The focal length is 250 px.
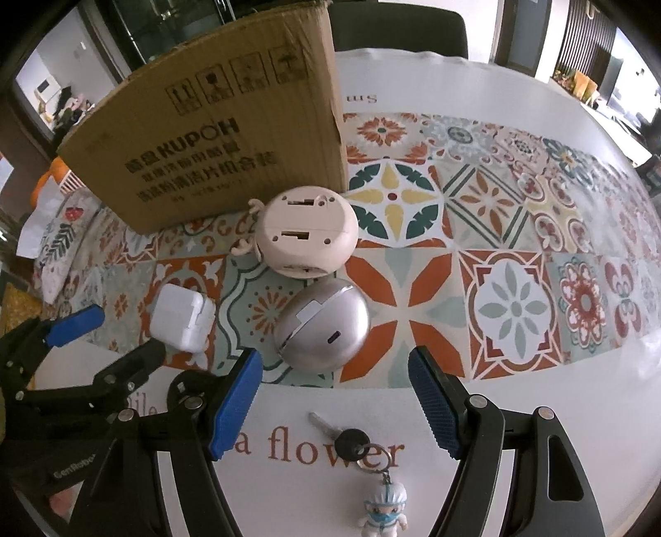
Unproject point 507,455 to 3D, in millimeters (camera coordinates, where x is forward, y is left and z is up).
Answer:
(118, -124, -122)

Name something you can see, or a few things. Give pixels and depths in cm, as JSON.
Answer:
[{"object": "runner", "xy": [516, 231], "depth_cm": 17.7}, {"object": "silver case", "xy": [322, 326], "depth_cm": 14.1}, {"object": "figurine keychain", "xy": [355, 447], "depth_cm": 13.4}]

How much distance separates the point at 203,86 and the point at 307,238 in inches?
4.67

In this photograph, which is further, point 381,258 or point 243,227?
point 243,227

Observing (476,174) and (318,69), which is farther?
(476,174)

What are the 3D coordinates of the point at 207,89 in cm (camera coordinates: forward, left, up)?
(9.8, 7.1, 10.9)

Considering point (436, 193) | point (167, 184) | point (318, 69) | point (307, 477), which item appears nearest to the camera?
point (318, 69)

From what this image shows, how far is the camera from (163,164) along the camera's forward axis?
0.466 ft

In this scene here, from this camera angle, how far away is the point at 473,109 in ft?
0.810

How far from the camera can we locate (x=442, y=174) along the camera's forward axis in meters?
0.206

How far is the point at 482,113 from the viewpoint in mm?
243

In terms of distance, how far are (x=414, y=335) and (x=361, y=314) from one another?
1.70 inches

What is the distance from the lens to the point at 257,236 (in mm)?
162

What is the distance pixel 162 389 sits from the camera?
6.50 inches

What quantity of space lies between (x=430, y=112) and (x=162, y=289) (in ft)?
1.122

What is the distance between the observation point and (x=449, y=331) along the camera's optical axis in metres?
0.158

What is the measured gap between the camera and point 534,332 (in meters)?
0.147
